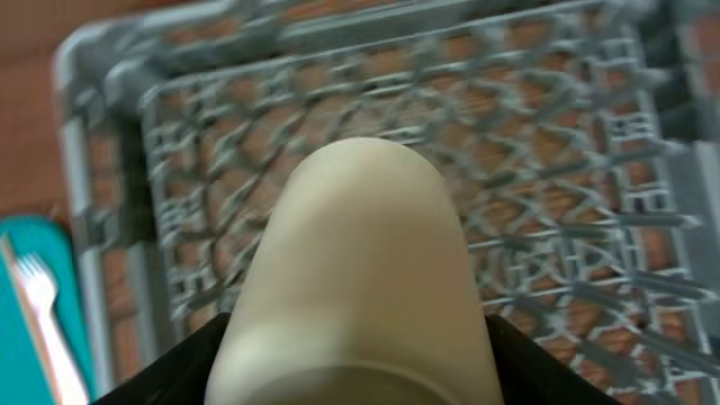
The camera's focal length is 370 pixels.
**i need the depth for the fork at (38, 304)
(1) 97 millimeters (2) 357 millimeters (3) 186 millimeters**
(2) 357 millimeters

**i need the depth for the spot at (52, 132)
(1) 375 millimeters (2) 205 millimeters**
(1) 375 millimeters

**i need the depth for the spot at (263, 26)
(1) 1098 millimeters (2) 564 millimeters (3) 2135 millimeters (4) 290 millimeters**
(4) 290 millimeters

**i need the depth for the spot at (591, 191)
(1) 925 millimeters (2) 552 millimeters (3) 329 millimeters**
(3) 329 millimeters

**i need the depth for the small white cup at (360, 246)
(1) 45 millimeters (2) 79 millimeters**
(2) 79 millimeters

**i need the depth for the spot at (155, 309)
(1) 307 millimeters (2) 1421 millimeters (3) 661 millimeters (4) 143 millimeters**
(1) 307 millimeters

